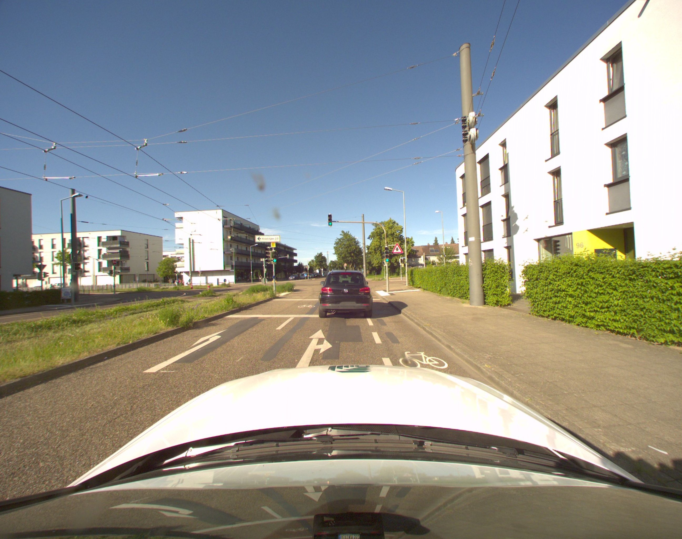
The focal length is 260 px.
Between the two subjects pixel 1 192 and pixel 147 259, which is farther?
pixel 147 259

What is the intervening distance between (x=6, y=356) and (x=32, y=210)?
86.1 feet

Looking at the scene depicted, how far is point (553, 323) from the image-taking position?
618 cm

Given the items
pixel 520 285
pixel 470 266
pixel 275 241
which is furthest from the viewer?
pixel 275 241

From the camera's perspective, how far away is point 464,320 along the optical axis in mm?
7001

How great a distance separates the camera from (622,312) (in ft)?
16.3

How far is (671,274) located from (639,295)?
0.57 m

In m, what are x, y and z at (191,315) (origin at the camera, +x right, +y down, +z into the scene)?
(-4.68, 1.42, 7.74)

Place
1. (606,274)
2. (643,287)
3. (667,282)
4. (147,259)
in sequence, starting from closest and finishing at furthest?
(667,282)
(643,287)
(606,274)
(147,259)

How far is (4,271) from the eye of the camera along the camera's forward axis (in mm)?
19482

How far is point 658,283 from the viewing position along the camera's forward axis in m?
4.28

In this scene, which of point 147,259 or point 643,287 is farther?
point 147,259

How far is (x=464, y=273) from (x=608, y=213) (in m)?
4.82

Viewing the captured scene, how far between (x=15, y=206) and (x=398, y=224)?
47561 mm

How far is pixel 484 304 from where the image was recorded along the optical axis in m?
9.53

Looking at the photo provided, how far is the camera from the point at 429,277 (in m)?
16.3

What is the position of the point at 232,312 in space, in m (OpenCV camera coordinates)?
(-4.41, 1.71, 9.99)

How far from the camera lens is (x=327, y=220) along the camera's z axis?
60.7ft

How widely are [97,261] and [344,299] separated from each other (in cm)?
7621

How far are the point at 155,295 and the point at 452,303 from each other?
3071 cm

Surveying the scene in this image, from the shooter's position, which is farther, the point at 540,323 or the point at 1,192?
the point at 1,192

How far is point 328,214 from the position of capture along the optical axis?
18391 mm

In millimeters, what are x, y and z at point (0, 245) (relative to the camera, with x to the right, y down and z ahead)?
(-26138, -1711, 19317)
